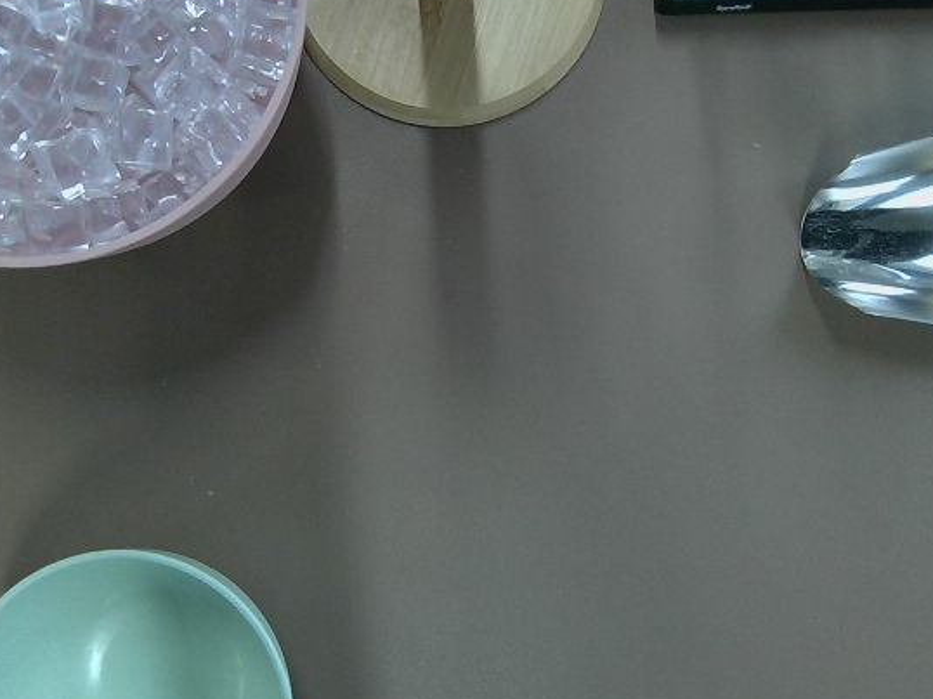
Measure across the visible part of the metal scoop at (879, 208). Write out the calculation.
Physical size ≈ 7.3 cm
Edges: (879, 150), (879, 316)
Size in pixels = 316 − 150 = 166 px
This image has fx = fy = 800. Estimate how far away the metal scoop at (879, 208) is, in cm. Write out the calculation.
Distance = focal length × physical size / size in pixels = 800 × 7.3 / 166 = 35.2 cm
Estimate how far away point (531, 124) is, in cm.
37.5
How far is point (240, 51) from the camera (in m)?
0.311
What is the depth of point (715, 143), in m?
0.374
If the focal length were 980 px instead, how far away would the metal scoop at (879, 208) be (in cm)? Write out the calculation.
Distance = focal length × physical size / size in pixels = 980 × 7.3 / 166 = 43.1 cm
